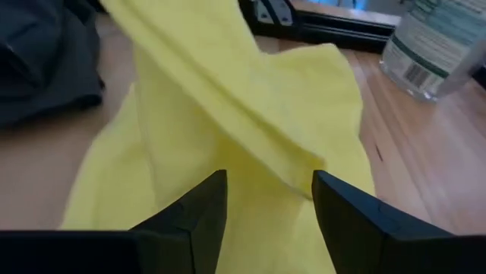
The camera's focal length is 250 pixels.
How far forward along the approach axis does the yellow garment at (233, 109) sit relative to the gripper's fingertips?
Approx. 0.5 cm
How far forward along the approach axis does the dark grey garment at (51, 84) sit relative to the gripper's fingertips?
Approx. 11.6 cm
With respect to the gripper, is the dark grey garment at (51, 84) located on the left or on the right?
Left
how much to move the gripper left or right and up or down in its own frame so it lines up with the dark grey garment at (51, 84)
17.6 cm left and 2.6 cm up
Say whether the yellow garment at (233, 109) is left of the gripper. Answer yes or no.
Yes
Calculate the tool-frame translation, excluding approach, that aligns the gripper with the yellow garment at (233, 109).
1.5 cm left and 3.1 cm up
